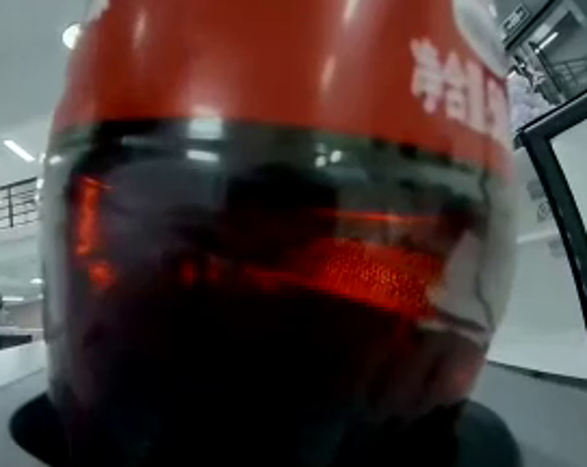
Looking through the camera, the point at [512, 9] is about 2906 millimeters away.
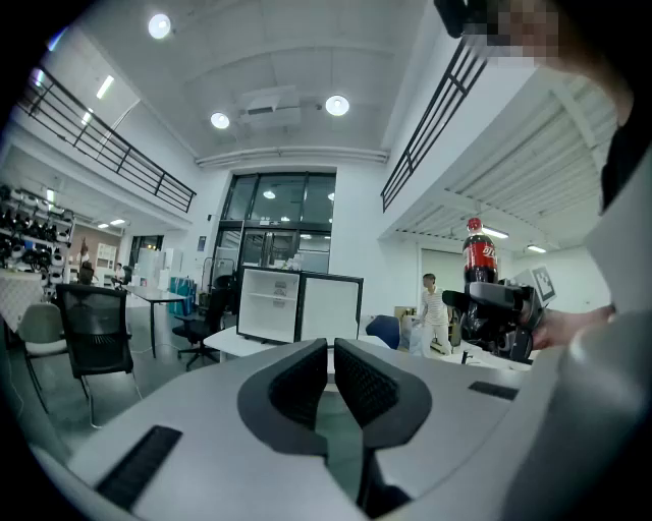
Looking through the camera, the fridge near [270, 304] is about 1141 millimeters away.
